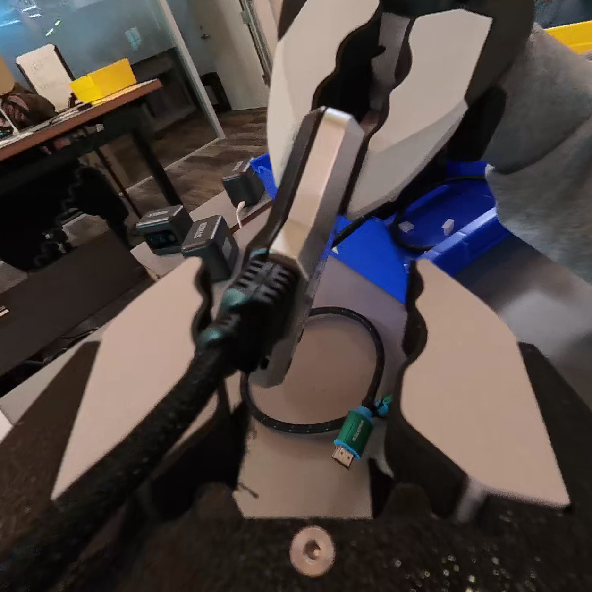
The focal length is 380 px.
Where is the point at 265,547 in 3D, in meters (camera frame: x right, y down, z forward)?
(-0.004, 0.033, 0.051)

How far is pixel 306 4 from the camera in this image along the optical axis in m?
0.139

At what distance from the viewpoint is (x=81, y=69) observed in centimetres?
328.1

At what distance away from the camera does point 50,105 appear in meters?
1.900

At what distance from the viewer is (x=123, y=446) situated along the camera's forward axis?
68mm

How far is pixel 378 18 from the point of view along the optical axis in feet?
0.449

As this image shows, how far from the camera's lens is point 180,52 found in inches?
144.35

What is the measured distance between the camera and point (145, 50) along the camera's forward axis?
3.546m

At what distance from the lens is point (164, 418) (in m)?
0.071

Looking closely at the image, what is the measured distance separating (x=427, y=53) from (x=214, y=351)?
12.7 cm

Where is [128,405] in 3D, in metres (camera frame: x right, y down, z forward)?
(-0.032, 0.021, 0.075)

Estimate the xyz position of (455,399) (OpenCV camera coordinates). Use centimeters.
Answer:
(3.2, 2.0, 7.5)

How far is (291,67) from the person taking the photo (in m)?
0.131
